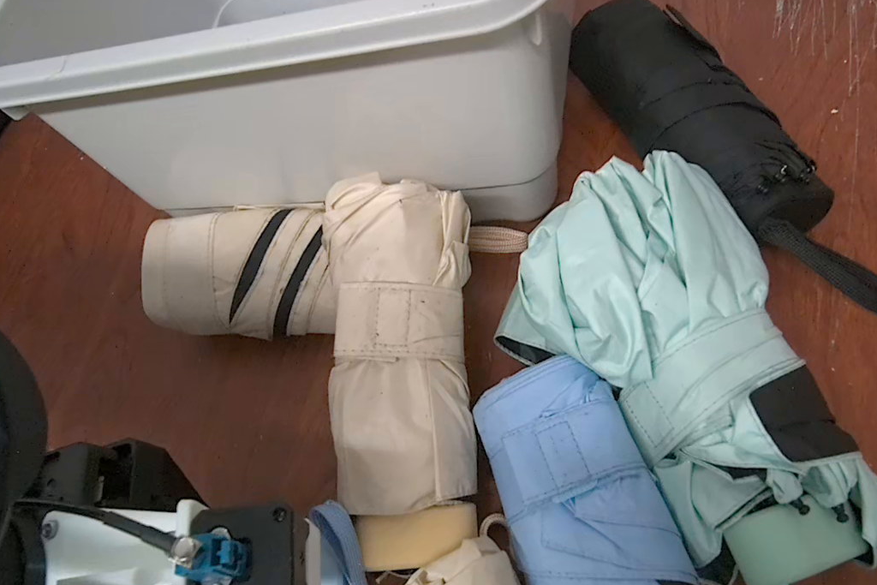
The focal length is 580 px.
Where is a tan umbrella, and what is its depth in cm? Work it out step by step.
Location: (393, 228)
Edge pixels: (395, 184), (403, 512)
Span in the image = sqrt((403 - 395)^2 + (512 - 184)^2) = 328 px
Actual span: about 13.3 cm
Distance = focal length * actual span / span in the image = 580 * 13.3 / 328 = 23.5 cm
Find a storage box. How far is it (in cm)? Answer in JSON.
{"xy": [256, 35], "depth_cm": 21.3}
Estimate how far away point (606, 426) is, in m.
0.230
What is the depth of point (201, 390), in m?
0.341
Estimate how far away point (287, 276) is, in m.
0.309
